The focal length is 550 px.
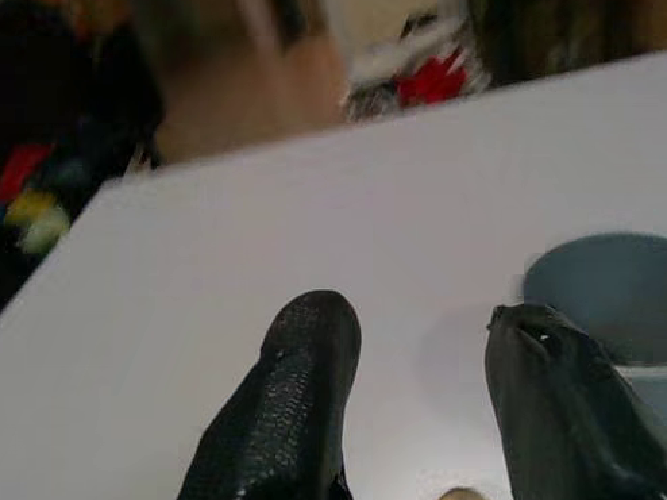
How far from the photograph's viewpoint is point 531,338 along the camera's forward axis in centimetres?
7.8

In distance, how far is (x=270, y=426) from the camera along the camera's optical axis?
6.2cm

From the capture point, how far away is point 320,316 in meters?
0.09

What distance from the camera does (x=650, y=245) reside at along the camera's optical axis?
0.739 feet

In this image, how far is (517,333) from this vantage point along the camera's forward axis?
0.08m

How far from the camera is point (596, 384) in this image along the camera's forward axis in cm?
6.5

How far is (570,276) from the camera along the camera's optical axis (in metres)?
0.24

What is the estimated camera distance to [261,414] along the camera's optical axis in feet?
0.21

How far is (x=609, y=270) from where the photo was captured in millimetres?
234

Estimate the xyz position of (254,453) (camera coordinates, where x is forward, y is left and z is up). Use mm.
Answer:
(60, 9, -22)
